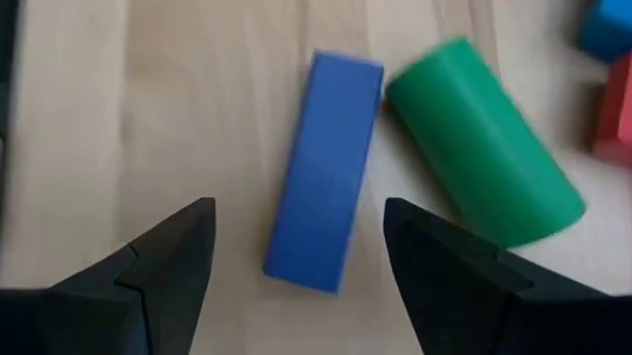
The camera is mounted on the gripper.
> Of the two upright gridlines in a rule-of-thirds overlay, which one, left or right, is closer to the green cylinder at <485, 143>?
right
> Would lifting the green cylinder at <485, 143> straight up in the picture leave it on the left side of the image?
no
